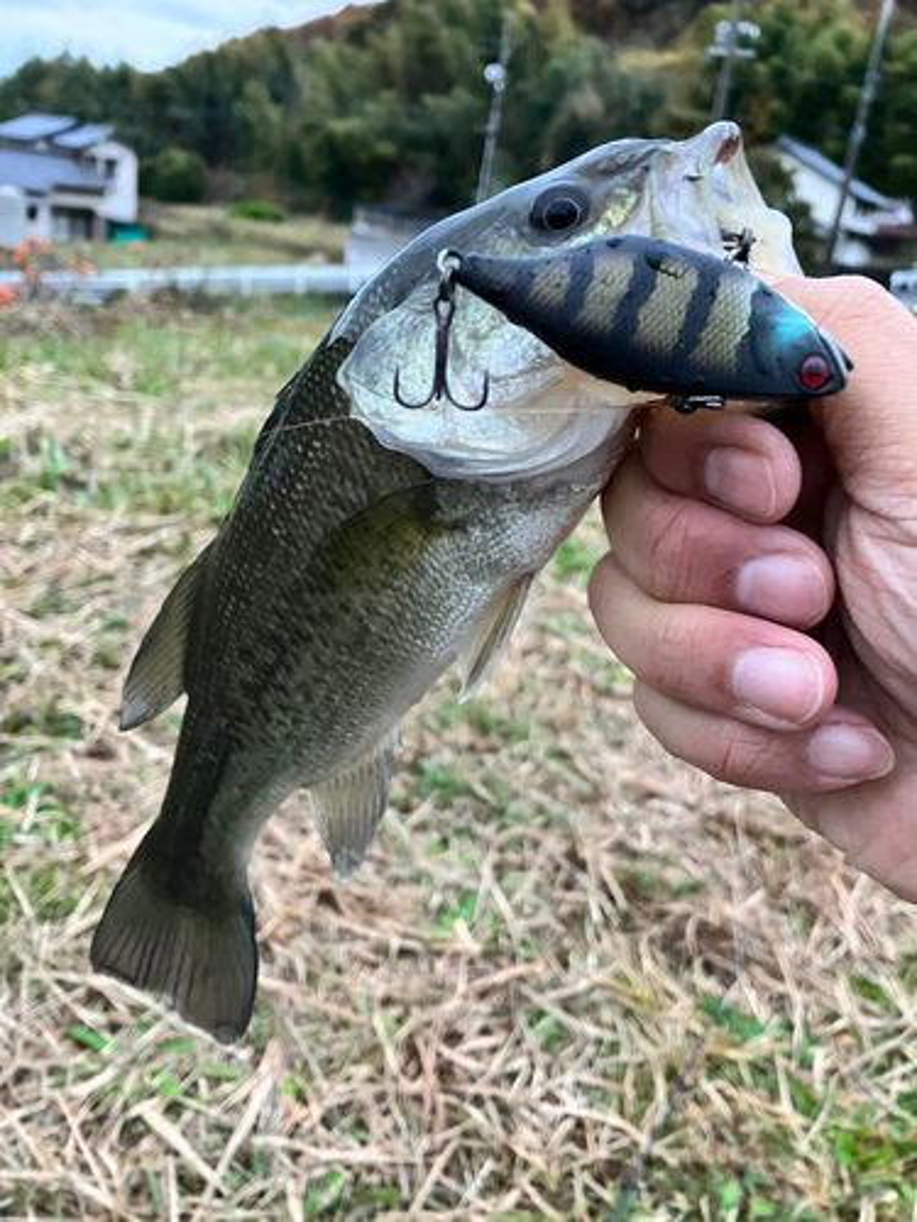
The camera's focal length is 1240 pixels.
<question>Edge to edge, how wide is the fishing lure near 661,318?</question>
<answer>2.3 cm</answer>
<question>Report the longest visible dimension of the fishing lure near 661,318.</question>
<answer>I'd guess 6.8 cm.</answer>
<question>Range to the fishing lure near 661,318?</question>
<answer>That's 19.8 cm.</answer>
